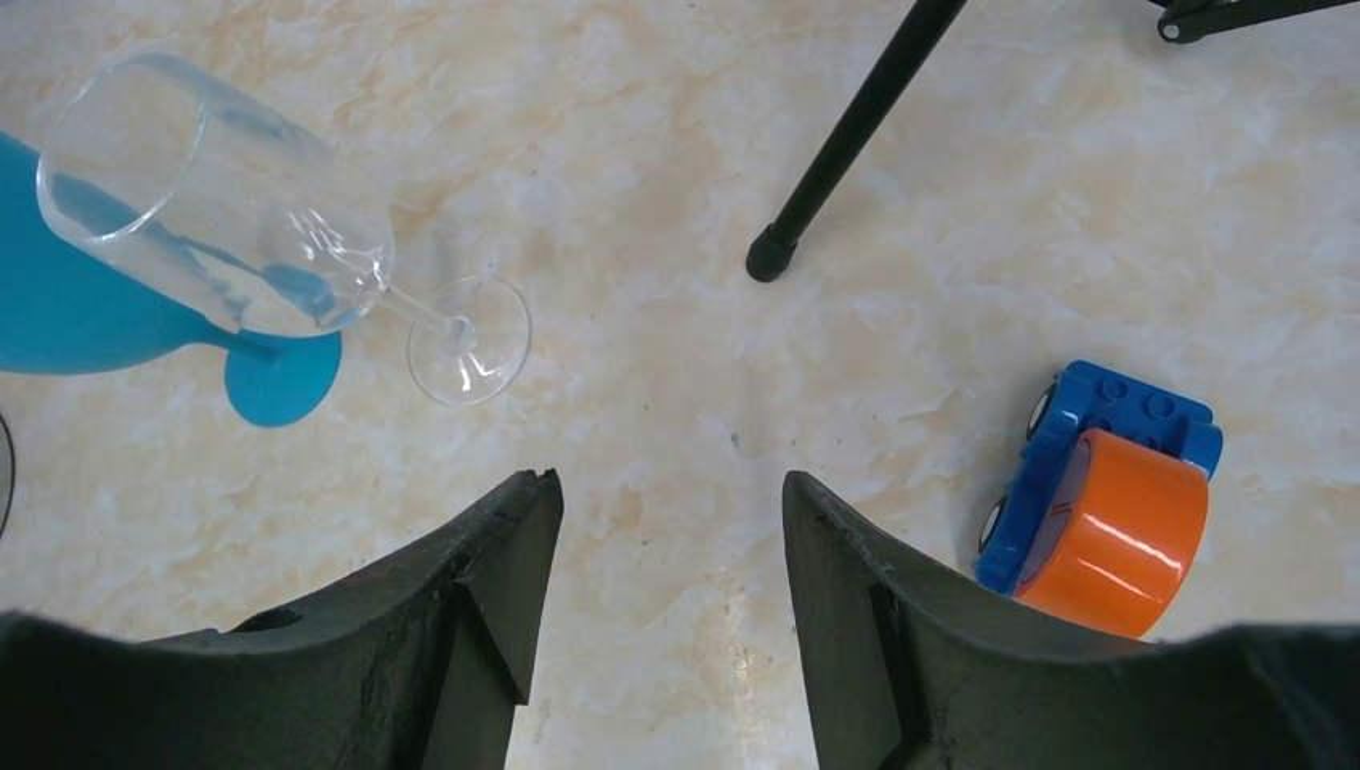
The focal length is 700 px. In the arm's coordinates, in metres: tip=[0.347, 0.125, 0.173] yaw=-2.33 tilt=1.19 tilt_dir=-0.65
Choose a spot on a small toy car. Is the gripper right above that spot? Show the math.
Small toy car: pixel (1092, 528)
Where the gripper would land: (766, 545)
Error right in the image ≈ 0.107 m
Error up in the image ≈ -0.004 m
Image right, in the arm's axes = (cos(yaw), sin(yaw)) = (cos(-2.33), sin(-2.33)) = (-0.688, -0.725)
Image up, in the arm's axes = (-sin(yaw), cos(yaw)) = (0.725, -0.688)
Move = error right · image right + error up · image up = 0.107 · (-0.688, -0.725) + (-0.004) · (0.725, -0.688) = (-0.077, -0.075) m
Target = tip + move = (0.347, 0.125) + (-0.077, -0.075) = (0.270, 0.050) m
Distance to move = √((-0.077)² + (-0.075)²) = 0.107 m
Lined up (within 0.02 m)? 0.107 ≥ 0.02, so no
